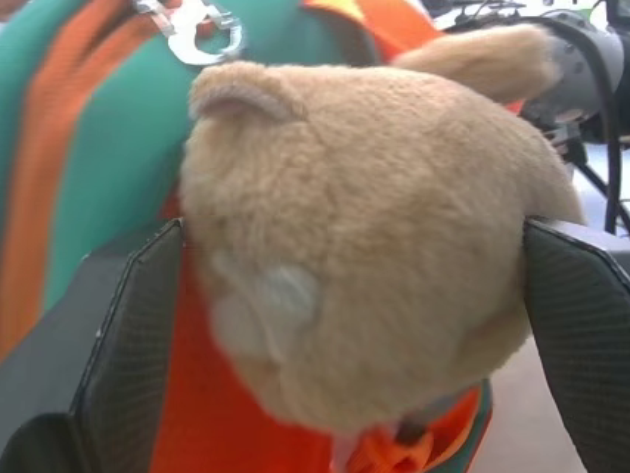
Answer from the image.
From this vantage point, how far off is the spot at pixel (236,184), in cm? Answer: The depth is 9.8cm.
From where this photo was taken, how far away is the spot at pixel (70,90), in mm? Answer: The spot at pixel (70,90) sits about 109mm away.
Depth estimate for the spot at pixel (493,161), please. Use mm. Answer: Estimated at 97mm.
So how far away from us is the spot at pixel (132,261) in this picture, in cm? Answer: About 7.6cm from the camera.
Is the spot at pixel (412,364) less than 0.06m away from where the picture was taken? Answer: No.
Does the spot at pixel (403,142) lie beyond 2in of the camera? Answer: Yes.
